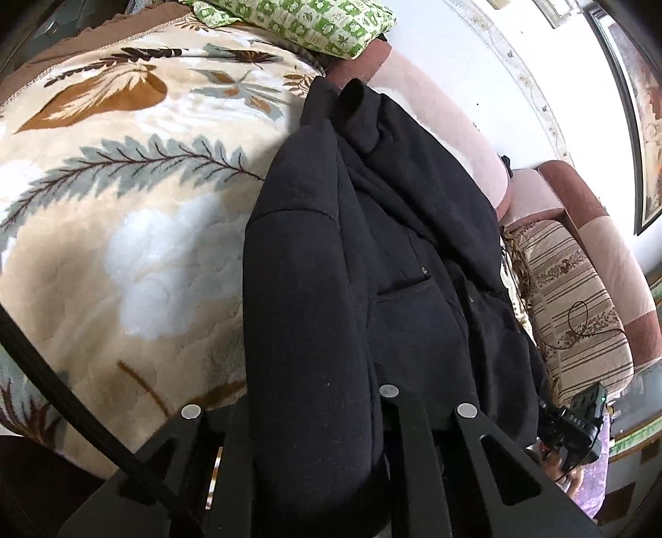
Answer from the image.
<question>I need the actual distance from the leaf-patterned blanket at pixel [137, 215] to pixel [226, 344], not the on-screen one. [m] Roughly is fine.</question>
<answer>0.10</answer>
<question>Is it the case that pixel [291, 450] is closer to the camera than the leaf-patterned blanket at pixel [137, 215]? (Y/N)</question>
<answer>Y.</answer>
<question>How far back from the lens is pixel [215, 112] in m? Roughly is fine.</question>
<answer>0.20</answer>
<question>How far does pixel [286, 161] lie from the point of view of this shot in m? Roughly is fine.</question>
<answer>0.15</answer>
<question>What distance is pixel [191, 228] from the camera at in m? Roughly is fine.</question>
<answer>0.15</answer>
